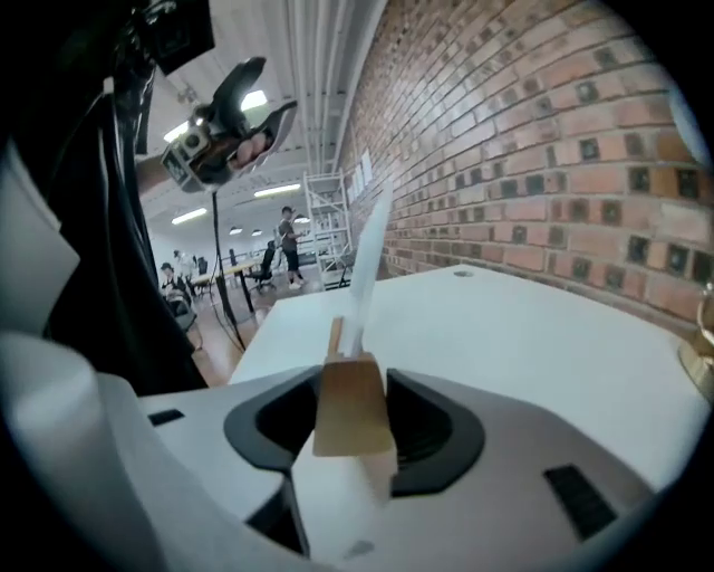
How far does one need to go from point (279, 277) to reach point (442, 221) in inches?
174.55

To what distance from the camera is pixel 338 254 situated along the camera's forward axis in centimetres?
291.5

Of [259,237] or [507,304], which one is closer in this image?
[507,304]

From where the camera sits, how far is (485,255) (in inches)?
17.59

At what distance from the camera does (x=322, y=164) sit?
10.674ft

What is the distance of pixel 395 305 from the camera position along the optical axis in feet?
1.031

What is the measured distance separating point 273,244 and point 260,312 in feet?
5.389

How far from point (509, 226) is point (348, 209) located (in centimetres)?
244.4

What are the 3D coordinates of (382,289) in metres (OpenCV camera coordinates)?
(0.064, 0.017, 0.403)

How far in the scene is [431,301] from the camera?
30.9 cm

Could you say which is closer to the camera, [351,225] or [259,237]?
[351,225]

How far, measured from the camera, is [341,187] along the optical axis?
8.048ft

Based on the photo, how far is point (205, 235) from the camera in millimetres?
3896

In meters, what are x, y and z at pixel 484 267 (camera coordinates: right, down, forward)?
(0.411, -0.049, 0.459)

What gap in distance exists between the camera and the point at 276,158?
9.786 feet

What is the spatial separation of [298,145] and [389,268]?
11.622 ft

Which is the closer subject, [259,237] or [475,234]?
[475,234]
